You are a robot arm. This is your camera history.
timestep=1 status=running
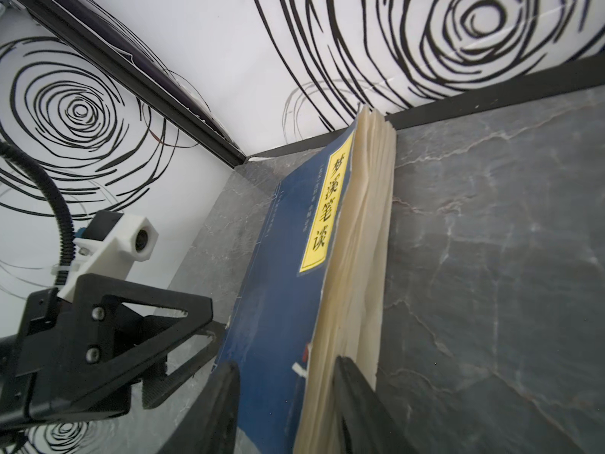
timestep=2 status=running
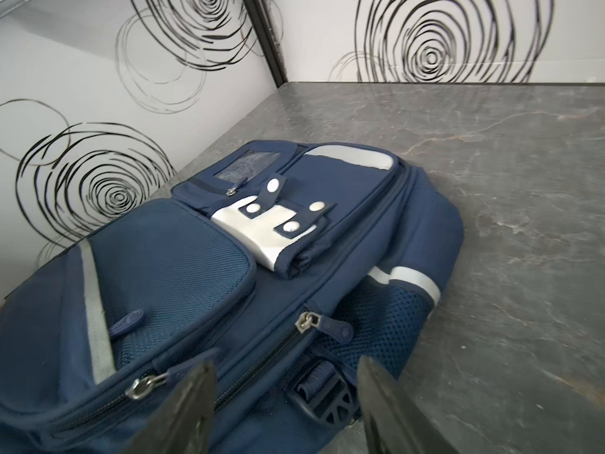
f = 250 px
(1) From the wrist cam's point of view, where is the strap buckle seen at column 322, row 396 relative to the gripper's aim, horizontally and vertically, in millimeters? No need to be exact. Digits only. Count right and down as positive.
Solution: 24, 66
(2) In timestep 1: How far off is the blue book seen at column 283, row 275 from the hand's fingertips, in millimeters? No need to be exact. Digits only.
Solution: 74
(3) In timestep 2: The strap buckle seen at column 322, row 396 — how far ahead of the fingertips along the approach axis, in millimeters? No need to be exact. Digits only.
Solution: 30
